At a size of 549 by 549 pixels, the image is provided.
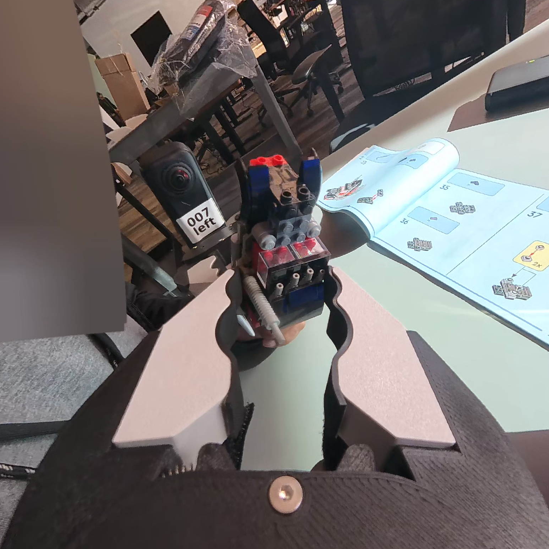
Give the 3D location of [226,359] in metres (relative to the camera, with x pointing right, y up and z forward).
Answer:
(-0.014, -0.025, 0.081)

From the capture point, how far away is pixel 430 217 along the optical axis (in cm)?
30.7

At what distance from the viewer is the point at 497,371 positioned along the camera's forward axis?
0.189 metres

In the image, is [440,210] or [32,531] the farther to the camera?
[440,210]

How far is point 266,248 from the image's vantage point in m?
0.128

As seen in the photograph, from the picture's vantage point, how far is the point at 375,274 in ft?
0.986

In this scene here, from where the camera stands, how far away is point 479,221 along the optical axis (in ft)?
0.897

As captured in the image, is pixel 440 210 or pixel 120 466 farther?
pixel 440 210

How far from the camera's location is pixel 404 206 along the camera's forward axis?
1.067ft

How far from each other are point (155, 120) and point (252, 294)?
179.8 centimetres

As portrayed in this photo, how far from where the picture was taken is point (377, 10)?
1.108m

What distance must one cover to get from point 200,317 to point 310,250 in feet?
0.199

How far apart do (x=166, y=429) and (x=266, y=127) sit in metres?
4.067

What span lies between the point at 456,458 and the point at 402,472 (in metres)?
0.012

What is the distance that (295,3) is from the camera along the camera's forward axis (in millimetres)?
3337

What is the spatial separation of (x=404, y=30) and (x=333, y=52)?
307.5 centimetres

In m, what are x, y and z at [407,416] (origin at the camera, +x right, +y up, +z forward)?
(0.032, -0.034, 0.064)

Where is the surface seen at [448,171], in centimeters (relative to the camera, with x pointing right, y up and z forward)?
(19.7, 11.4, 32.5)

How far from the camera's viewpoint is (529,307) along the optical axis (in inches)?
8.02

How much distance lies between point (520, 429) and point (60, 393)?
0.314 m
